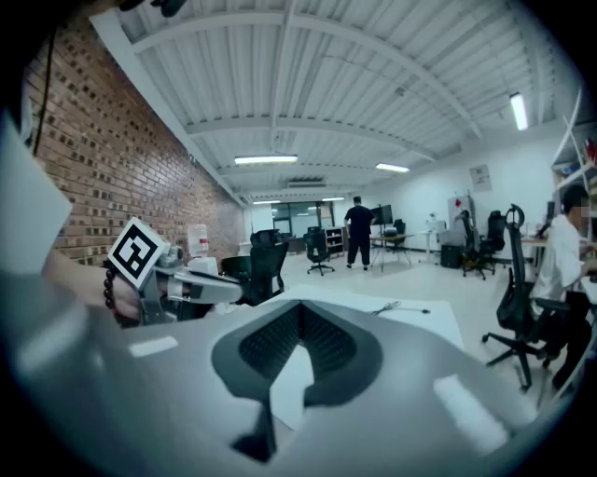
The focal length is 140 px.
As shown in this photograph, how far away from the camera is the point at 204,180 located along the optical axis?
225.1 centimetres

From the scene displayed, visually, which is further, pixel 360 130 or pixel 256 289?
pixel 360 130

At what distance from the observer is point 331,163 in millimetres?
3661

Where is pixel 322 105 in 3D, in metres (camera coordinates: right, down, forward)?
(0.321, -1.888, 1.629)

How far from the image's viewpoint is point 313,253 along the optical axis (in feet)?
10.148

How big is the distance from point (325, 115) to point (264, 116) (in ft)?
3.118

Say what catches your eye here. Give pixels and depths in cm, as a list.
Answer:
- white table (420, 320): 34.2 cm

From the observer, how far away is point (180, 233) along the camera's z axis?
1.476 meters

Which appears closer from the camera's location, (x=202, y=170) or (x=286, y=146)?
(x=202, y=170)

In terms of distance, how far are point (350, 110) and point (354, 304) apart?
2577 mm

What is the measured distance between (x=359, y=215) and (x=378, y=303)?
99.56 inches

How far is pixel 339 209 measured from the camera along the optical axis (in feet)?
16.316

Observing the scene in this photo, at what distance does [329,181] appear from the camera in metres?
4.678

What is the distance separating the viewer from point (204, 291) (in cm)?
16.1

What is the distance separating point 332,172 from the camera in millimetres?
3851

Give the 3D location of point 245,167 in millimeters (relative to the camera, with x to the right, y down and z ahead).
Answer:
(-1388, -1710, 3260)

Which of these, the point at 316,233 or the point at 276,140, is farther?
the point at 316,233

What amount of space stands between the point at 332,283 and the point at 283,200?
322.8 cm
